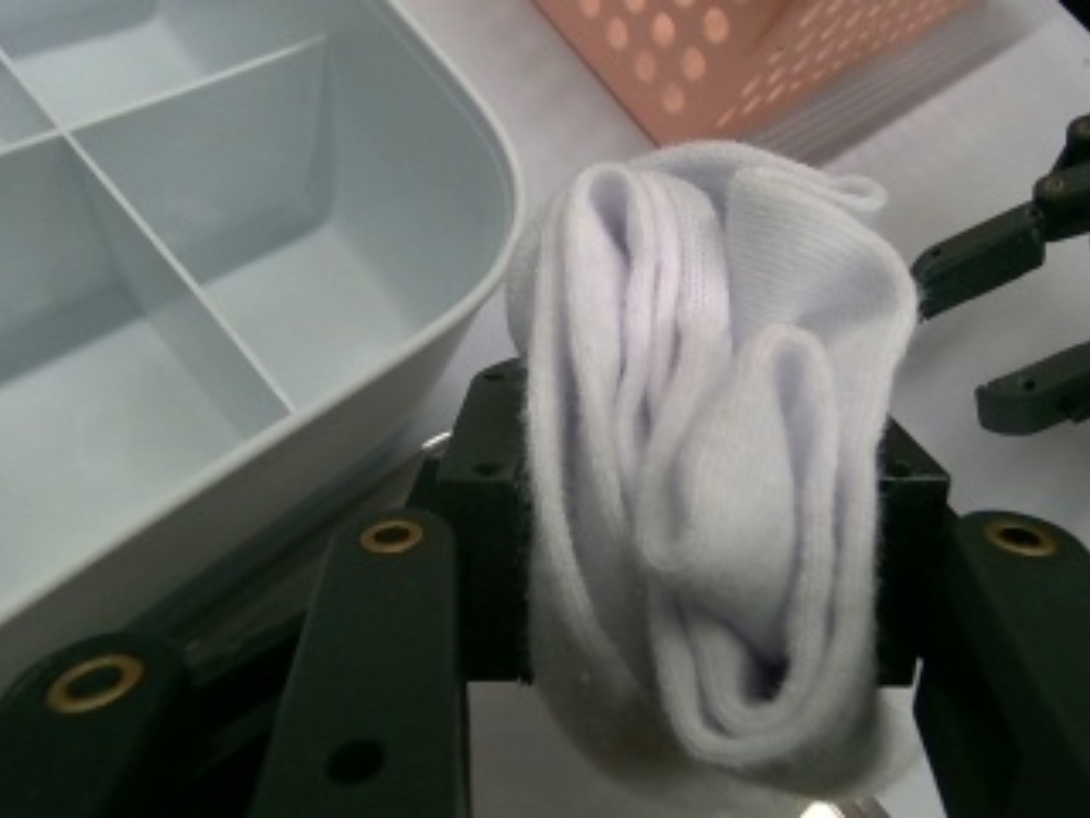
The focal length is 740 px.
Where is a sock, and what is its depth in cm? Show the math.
Position in the image: (713, 475)
Endpoints: (525, 453), (875, 473)
Span in the image = sqrt((875 - 525)**2 + (473 - 453)**2) = 351 px
True span ~ 3.4 cm
Depth = focal length * true span / span in the image = 740 * 3.4 / 351 = 7.2 cm
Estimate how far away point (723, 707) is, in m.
0.068
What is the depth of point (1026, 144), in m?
0.356
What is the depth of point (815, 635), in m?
0.067
